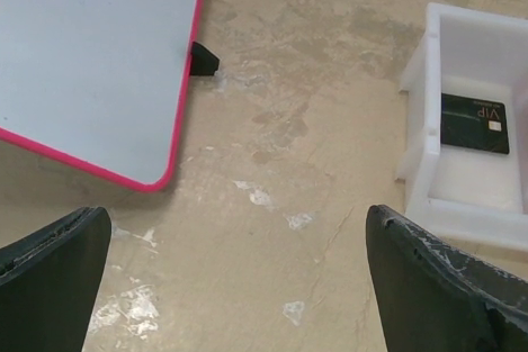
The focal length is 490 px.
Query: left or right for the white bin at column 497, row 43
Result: right
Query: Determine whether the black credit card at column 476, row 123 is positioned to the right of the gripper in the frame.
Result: yes
